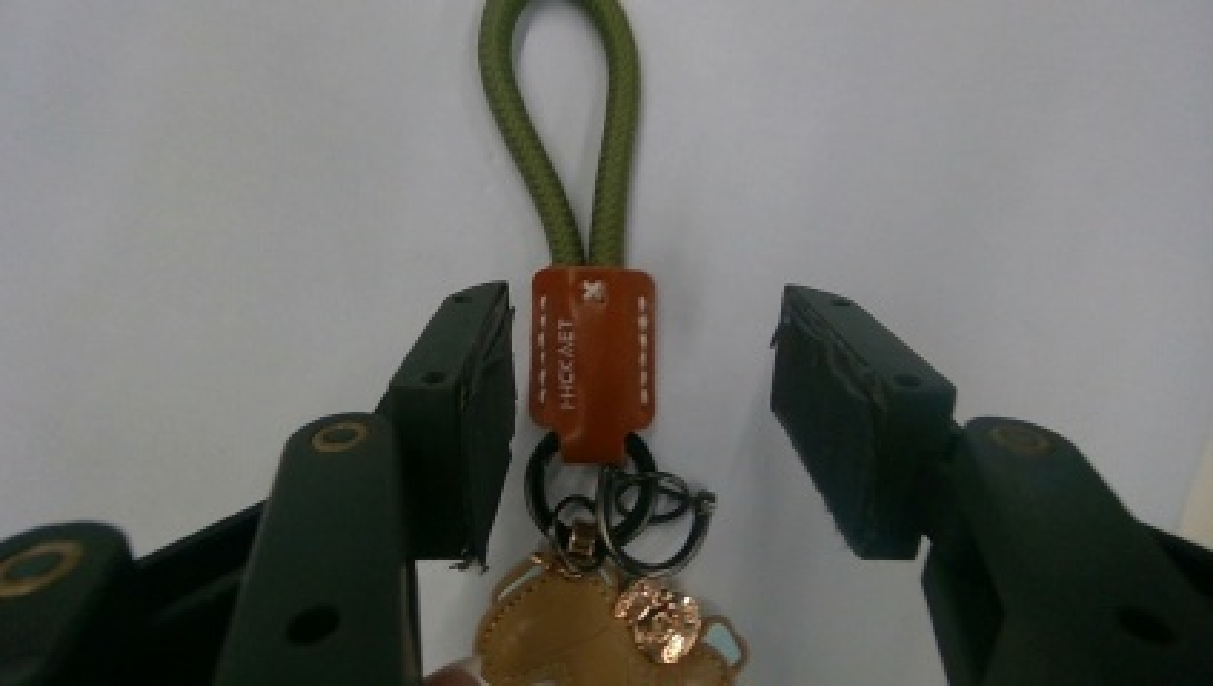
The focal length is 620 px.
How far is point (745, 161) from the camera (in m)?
0.134
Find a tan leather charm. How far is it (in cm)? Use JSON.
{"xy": [553, 635], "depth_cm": 12.8}
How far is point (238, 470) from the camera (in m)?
0.131
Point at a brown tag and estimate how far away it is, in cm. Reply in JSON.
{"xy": [596, 301], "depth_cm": 12.3}
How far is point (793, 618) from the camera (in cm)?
13.7
